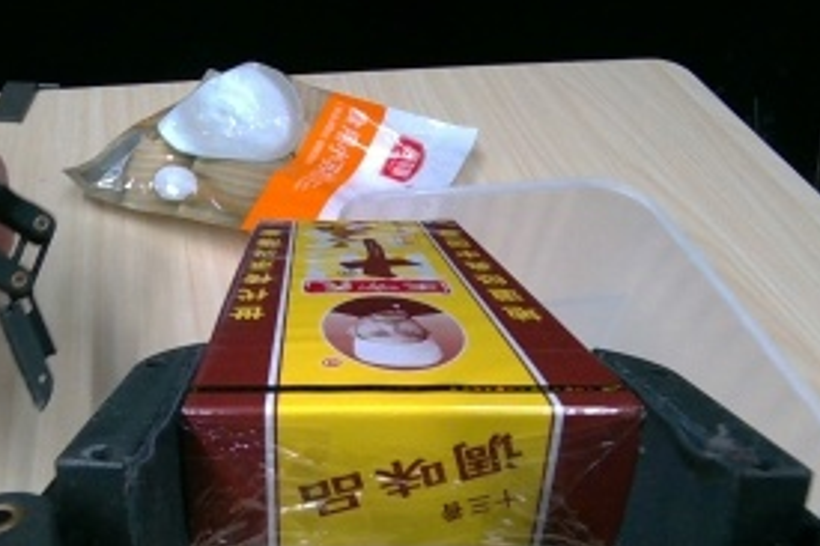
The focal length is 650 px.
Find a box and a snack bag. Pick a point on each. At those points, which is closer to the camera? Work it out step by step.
Box: pixel (410, 422), depth ≈ 7.6 cm
Snack bag: pixel (269, 147), depth ≈ 38.5 cm
Comparison: 7.6 < 38.5
Answer: box
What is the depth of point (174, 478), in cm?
7.6
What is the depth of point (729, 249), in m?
0.385
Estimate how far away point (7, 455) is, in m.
0.272
